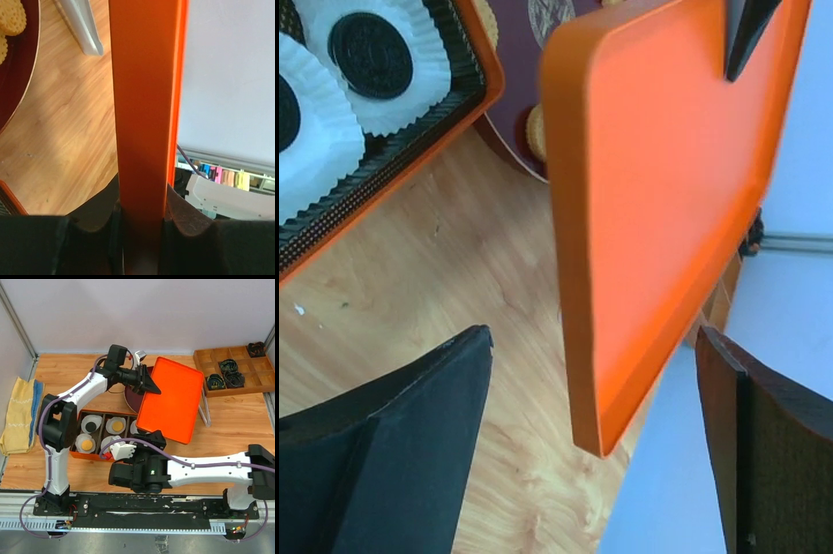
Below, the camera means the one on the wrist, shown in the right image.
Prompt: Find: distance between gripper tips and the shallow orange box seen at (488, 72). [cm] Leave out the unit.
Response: 22

